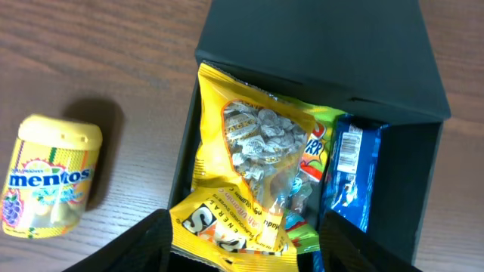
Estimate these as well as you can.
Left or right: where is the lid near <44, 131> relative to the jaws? Going by the photo, left.
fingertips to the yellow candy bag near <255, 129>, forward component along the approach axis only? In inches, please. 3.6 inches in the pointing direction.
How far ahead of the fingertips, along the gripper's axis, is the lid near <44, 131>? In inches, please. Looks like 3.6 inches.
